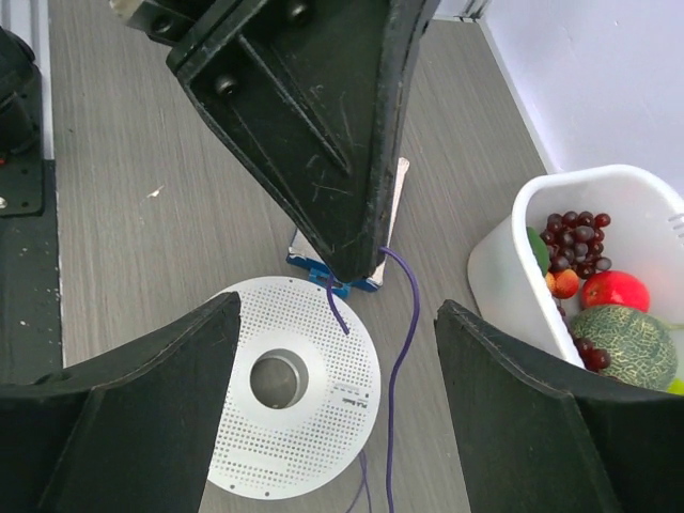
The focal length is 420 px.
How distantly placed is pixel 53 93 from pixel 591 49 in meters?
0.749

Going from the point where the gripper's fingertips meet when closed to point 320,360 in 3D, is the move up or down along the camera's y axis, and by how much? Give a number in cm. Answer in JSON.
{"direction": "down", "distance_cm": 8.3}

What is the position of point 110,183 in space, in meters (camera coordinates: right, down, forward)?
(-0.266, -0.083, 0.475)

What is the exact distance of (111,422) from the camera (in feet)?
0.226

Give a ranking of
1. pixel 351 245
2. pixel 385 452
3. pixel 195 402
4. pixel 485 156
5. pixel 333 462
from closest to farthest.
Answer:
pixel 195 402 < pixel 351 245 < pixel 333 462 < pixel 385 452 < pixel 485 156

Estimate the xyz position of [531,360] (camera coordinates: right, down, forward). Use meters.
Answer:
(0.040, 0.022, 0.089)

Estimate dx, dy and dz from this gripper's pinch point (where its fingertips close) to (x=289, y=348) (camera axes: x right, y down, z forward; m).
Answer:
(-0.049, 0.071, 0.250)

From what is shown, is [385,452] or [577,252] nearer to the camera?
[385,452]

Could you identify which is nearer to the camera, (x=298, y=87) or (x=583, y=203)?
(x=298, y=87)

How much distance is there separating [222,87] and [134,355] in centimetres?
7.9

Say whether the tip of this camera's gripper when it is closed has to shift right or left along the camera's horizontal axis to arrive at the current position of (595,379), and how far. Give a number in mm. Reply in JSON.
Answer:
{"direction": "right", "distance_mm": 51}

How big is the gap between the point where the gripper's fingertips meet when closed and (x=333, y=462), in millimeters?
279

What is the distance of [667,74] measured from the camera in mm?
546

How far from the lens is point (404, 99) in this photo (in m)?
0.135

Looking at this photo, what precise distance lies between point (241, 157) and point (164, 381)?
68mm

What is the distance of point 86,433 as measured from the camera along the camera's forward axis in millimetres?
62

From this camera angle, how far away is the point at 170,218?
0.480 metres

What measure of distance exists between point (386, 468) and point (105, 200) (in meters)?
0.428

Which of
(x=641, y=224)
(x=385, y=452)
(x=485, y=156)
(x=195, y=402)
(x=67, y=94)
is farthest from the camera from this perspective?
(x=485, y=156)

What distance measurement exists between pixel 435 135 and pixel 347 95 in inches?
22.25

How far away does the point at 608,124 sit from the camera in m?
0.624

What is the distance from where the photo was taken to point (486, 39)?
0.786 metres

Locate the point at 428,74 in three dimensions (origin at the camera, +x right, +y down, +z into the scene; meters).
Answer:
(0.141, -0.304, 0.697)

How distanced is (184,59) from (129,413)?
9.3 cm

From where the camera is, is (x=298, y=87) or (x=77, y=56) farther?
(x=77, y=56)

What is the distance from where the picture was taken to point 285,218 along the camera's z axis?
20.54 inches

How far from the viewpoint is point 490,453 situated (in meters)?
0.096
